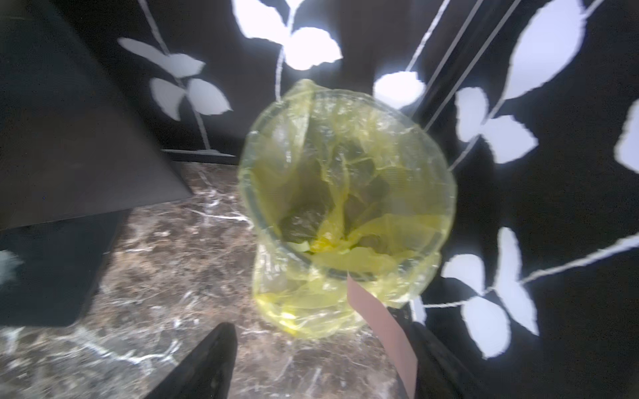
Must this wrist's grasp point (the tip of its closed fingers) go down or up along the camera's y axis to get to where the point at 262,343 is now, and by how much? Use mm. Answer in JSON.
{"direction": "down", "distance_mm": 180}

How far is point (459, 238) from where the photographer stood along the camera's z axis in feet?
1.25

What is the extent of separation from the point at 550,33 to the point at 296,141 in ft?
1.07

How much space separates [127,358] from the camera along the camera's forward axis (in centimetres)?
36.1

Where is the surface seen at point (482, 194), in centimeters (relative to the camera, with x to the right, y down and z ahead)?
(25.5, -1.4, 34.2)

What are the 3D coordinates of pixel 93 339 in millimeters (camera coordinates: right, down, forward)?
(-365, 208, 366)

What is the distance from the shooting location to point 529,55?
11.20 inches

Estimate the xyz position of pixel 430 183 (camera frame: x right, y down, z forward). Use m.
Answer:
(0.137, -0.023, 0.270)

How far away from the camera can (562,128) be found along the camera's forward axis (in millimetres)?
249

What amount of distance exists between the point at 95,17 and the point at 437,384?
1.819ft

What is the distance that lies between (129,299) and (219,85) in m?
0.40

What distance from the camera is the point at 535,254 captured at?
26.9 cm

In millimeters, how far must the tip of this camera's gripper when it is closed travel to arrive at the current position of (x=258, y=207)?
139

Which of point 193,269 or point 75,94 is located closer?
point 75,94

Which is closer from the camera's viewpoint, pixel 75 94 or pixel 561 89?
pixel 75 94

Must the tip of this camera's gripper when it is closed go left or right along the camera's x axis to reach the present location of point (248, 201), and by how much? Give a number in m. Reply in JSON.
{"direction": "left", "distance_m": 0.065}

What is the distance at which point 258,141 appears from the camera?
0.25 meters

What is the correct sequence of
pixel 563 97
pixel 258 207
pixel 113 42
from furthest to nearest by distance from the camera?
pixel 113 42
pixel 563 97
pixel 258 207

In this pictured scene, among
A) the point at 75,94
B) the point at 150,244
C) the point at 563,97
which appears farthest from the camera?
the point at 150,244

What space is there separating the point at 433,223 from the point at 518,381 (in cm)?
22.8

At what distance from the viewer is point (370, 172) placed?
1.181ft

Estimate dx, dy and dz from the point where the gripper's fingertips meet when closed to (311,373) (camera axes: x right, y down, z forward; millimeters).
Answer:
(-10, 224, 291)

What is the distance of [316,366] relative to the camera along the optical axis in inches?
15.43

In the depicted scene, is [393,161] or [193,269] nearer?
[393,161]

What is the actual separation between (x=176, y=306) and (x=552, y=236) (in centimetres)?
55.9

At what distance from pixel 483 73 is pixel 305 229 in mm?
395

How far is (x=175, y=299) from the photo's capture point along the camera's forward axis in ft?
1.34
